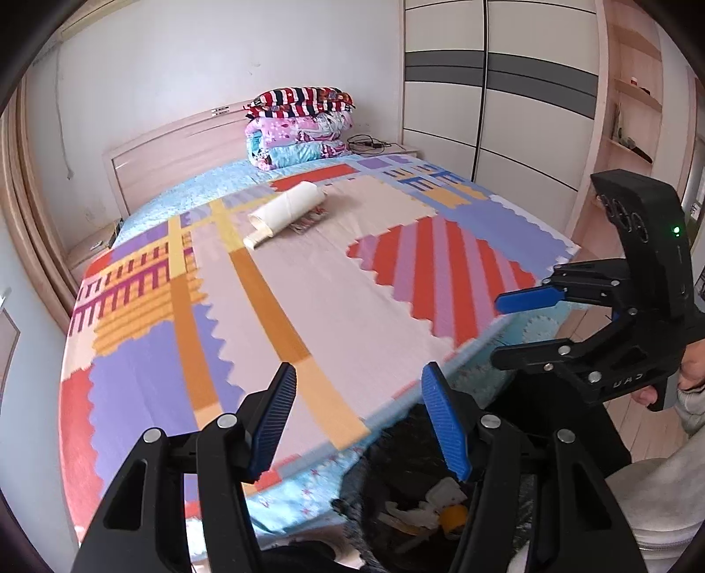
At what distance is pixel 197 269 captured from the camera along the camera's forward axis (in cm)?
30.1

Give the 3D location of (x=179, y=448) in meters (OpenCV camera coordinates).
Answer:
(-0.057, 0.047, 0.062)

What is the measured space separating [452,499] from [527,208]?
184.6cm

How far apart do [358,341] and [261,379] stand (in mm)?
89

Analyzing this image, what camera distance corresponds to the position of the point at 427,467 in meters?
0.36

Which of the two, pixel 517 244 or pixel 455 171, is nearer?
pixel 517 244

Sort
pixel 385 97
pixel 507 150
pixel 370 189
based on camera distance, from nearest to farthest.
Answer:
pixel 370 189
pixel 507 150
pixel 385 97

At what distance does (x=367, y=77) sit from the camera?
1.66 meters

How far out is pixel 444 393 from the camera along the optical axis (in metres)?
0.09

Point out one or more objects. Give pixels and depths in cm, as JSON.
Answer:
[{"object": "white paper roll", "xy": [287, 209], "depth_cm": 33.8}, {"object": "headboard", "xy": [176, 149], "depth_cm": 130.3}, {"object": "black-lined trash bin", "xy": [374, 497], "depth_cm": 23.8}, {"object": "small printed wrapper", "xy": [308, 222], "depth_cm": 36.0}, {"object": "wardrobe", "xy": [484, 87], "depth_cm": 130.0}]

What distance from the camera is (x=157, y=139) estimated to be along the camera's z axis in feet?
3.85

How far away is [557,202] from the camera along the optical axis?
1321mm

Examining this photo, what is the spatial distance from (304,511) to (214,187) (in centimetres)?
156.7

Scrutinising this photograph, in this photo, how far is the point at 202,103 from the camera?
121.4 centimetres

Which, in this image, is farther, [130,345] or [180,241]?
[180,241]

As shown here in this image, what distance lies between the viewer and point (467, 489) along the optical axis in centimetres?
32.9

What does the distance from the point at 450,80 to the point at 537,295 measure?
2.19 m

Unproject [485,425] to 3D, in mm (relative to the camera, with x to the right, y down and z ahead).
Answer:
(39, 38, 71)
